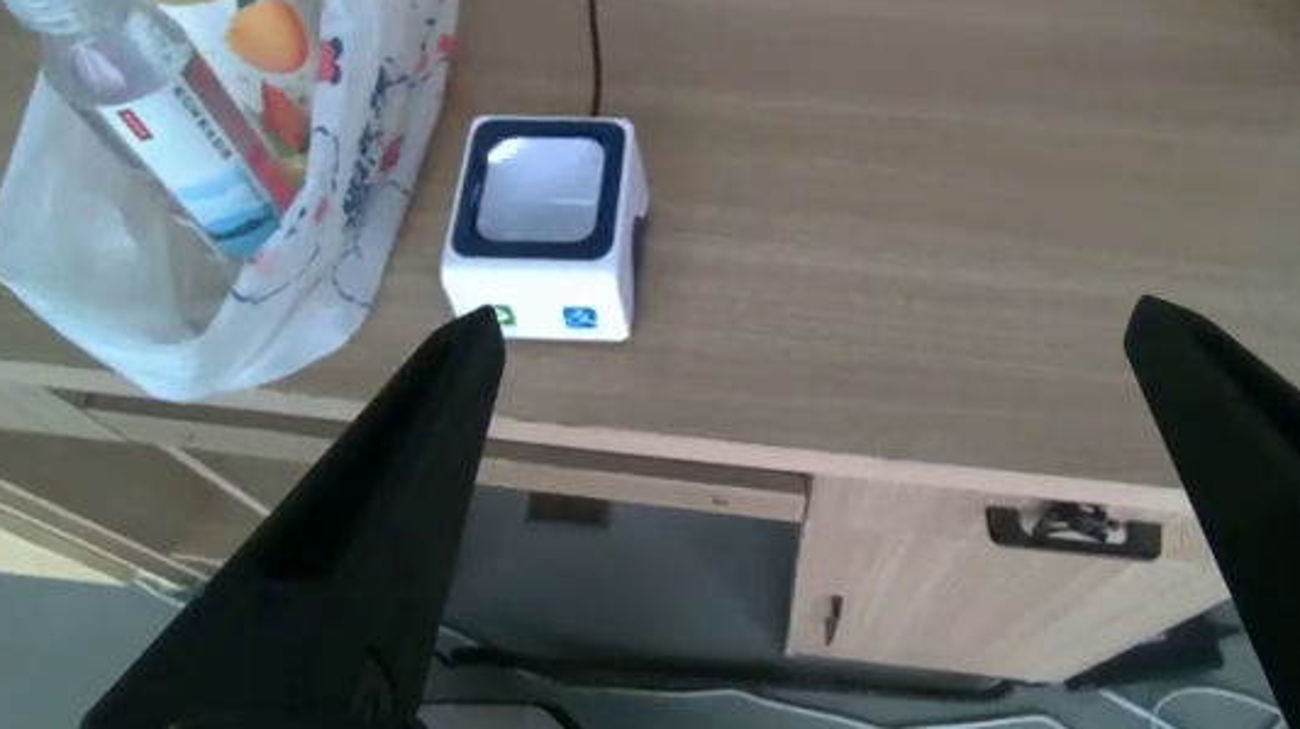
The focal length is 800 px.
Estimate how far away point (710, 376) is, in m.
0.436
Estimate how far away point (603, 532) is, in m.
1.120
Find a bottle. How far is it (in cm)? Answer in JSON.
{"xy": [125, 69], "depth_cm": 33.6}
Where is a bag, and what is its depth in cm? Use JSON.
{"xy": [93, 252], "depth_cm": 39.2}
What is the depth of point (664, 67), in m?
0.557
